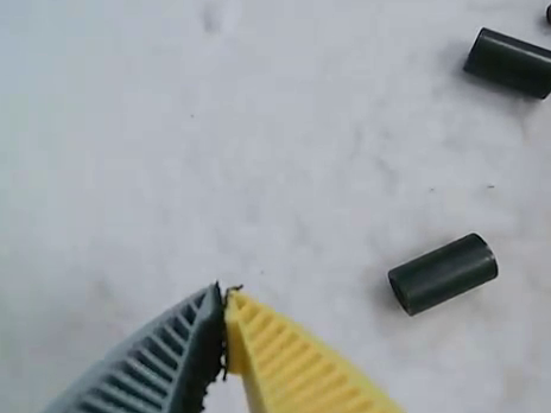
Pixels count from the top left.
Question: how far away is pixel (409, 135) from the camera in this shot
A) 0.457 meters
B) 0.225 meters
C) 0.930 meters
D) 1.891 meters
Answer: B) 0.225 meters

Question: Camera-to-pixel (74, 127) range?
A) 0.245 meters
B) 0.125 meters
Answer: A) 0.245 meters

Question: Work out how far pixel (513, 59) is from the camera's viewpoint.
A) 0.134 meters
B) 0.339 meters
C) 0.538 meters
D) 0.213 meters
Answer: D) 0.213 meters

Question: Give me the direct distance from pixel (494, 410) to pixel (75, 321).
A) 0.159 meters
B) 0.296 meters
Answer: A) 0.159 meters

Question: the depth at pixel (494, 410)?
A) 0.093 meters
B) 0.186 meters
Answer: B) 0.186 meters

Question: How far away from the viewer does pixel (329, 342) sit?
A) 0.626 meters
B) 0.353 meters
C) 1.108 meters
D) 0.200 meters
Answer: D) 0.200 meters

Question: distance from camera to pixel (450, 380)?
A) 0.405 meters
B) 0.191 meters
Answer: B) 0.191 meters

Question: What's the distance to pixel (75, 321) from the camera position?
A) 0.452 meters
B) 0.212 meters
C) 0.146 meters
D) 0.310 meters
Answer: B) 0.212 meters

